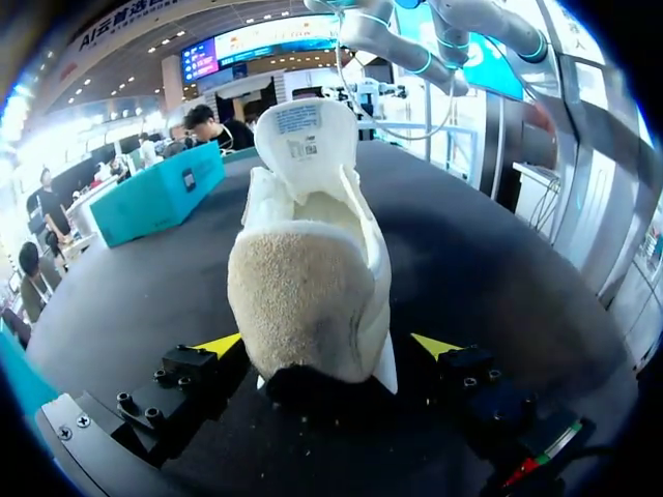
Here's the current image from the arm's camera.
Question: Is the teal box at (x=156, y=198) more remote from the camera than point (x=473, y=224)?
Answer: yes

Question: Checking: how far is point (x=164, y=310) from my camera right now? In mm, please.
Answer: 197 millimetres

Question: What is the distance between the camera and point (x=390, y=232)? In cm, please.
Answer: 27.9 centimetres

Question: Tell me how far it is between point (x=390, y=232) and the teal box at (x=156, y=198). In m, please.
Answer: 0.447 metres

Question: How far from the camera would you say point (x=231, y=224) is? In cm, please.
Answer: 35.2 centimetres

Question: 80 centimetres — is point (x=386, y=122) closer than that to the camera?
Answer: no

